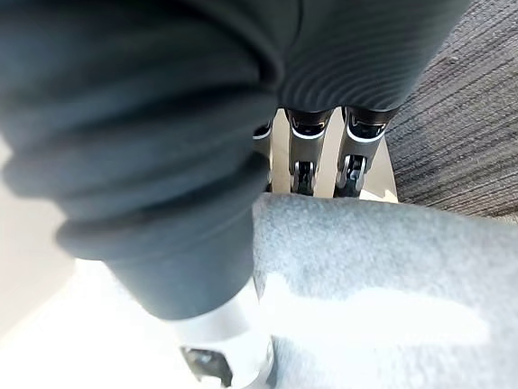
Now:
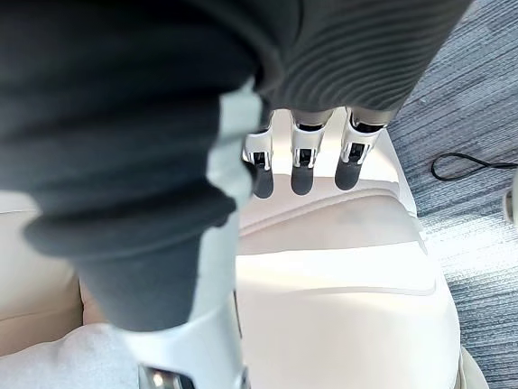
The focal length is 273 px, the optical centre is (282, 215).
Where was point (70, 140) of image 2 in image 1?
on the gripper
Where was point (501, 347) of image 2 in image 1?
out of view
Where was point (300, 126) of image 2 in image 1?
on the gripper
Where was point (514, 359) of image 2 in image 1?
out of view
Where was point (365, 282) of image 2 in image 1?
out of view
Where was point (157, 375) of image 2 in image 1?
on the gripper
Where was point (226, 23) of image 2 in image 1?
on the gripper
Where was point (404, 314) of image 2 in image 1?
out of view
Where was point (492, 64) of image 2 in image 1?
out of view
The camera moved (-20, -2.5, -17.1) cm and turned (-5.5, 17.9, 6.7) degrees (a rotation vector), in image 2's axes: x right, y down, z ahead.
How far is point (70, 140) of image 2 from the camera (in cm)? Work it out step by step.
In image 1: it moves with the camera, so can't triangulate
Depth: about 4.5 cm
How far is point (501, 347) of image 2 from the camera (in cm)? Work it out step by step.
In image 1: out of view, so can't triangulate
Depth: about 46.1 cm
